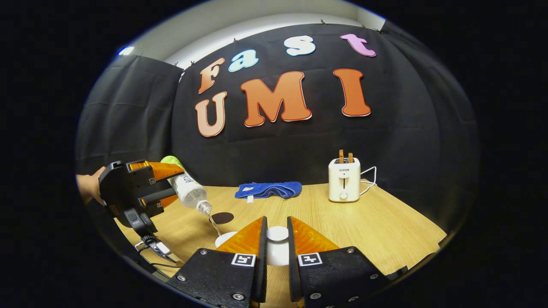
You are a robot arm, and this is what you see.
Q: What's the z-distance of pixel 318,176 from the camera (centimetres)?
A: Somewhere near 67.2 centimetres.
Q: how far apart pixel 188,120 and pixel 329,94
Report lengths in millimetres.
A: About 1016 millimetres, straight-line.
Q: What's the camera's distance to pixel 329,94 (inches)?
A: Around 22.0 inches.
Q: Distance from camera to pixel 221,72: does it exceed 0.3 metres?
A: yes
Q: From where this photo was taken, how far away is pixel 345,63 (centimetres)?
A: About 48.2 centimetres.
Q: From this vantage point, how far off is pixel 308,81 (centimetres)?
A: Close to 58.2 centimetres.
